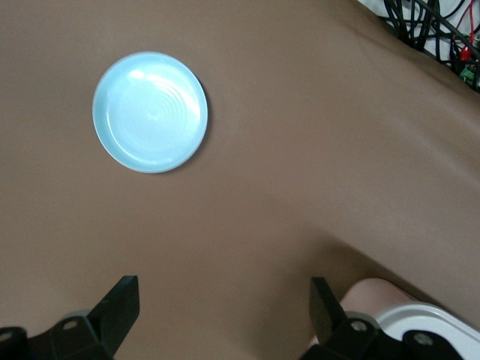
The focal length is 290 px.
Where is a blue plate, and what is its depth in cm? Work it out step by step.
Location: (151, 110)
Opposite edges: (150, 52), (150, 172)
Size in pixels = 172 - 52 = 120 px
True size ≈ 18.8 cm
Distance from the camera = focal length * true size / size in pixels = 290 * 18.8 / 120 = 45.4 cm
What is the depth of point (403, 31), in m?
0.431
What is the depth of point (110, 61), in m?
0.469
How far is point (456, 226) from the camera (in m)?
0.463
